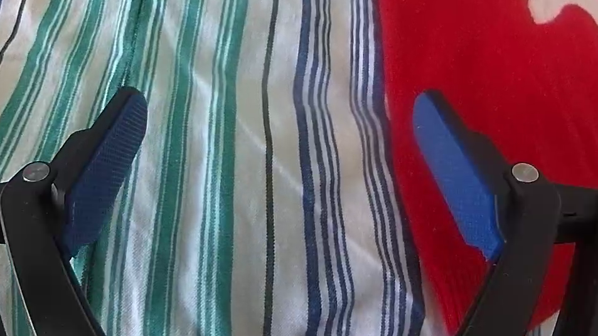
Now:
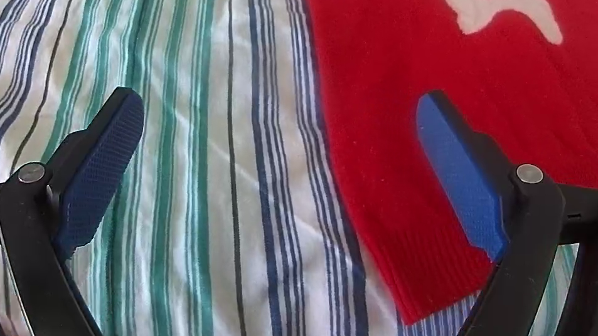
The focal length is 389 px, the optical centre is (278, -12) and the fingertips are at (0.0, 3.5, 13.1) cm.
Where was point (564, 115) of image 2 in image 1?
out of view
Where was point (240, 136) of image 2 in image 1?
[278, 116]
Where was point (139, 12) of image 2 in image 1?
out of view
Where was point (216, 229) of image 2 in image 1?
[243, 250]
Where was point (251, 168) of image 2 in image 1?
[292, 165]
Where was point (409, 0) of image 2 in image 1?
out of view
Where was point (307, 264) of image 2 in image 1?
[360, 303]
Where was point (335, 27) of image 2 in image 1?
out of view
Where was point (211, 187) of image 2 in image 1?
[238, 187]
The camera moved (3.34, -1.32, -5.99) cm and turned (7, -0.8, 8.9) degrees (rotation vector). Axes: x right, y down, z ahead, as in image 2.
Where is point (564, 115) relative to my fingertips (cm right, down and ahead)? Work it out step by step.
In image 1: out of view, so can't triangulate
Depth ≈ 20.9 cm
Right of the camera ≈ 20.3 cm
Down from the camera ≈ 9.0 cm
From the fingertips = (right, down, depth) - fingertips = (20.3, 9.0, 20.9) - (0.0, 3.5, 13.1) = (20.3, 5.5, 7.8) cm
Would closing now pinch that exact spot? no
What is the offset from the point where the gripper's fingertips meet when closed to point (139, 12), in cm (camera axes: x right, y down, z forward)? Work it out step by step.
In image 1: out of view, so can't triangulate
Depth ≈ 25.7 cm
Right of the camera ≈ -9.6 cm
Down from the camera ≈ 1.7 cm
From the fingertips = (right, down, depth) - fingertips = (-9.6, 1.7, 25.7) - (0.0, 3.5, 13.1) = (-9.6, -1.8, 12.6) cm
Would closing now pinch that exact spot? no
